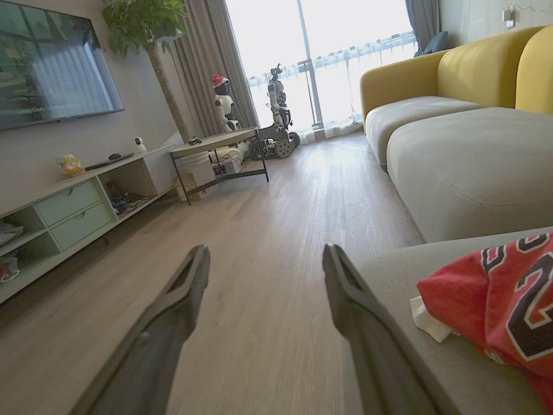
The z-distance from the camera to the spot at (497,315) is 23 centimetres.
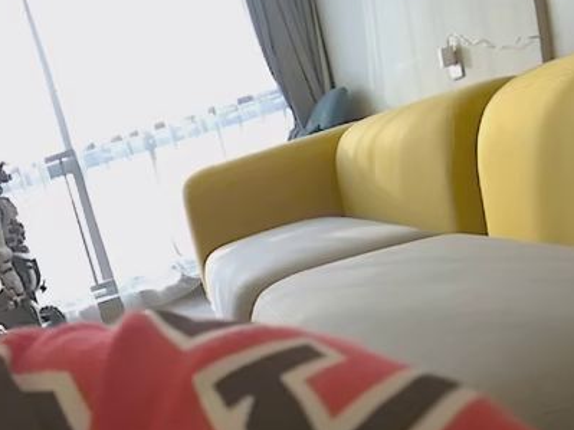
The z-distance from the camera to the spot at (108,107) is 390 centimetres.
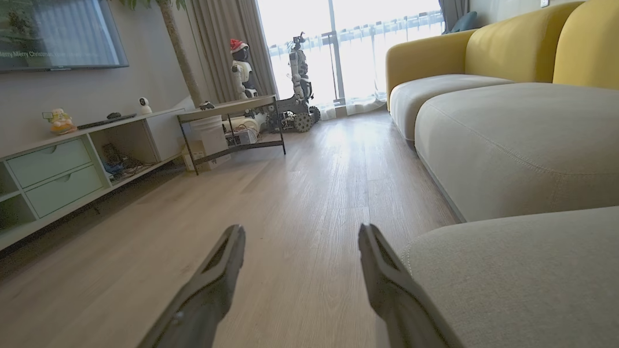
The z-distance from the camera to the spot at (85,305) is 87 centimetres.
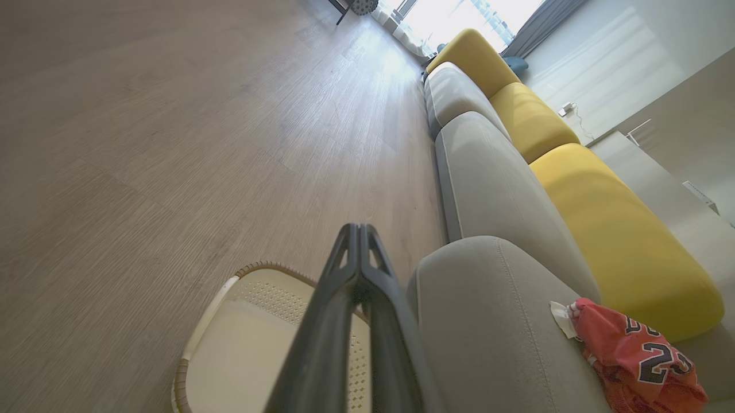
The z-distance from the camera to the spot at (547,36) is 321 centimetres.
